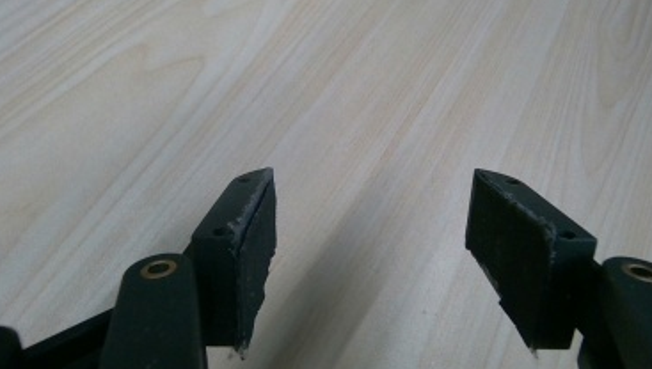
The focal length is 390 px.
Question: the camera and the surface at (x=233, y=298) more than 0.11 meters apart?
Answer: No.

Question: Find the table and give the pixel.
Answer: (x=363, y=68)

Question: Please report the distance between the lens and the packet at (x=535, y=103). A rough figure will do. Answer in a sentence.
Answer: This photo doesn't show any packet.

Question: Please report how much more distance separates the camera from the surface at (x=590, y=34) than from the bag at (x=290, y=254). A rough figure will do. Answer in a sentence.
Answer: I can't find the bag in this picture.

